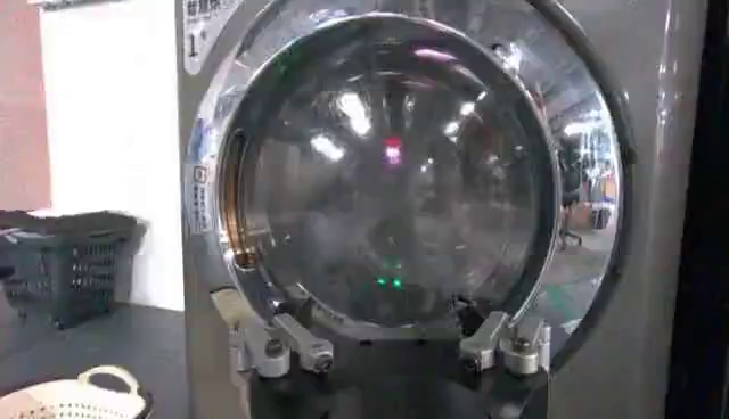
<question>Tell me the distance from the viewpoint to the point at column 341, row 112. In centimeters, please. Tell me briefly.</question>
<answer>Somewhere near 53.8 centimeters.</answer>
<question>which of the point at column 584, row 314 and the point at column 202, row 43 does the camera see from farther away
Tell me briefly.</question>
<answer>The point at column 202, row 43, I'd say.</answer>
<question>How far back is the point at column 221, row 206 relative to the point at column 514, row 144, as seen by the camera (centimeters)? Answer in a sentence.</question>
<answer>The point at column 221, row 206 sits 7.8 centimeters further back.</answer>
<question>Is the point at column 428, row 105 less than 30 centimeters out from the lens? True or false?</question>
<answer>False.</answer>
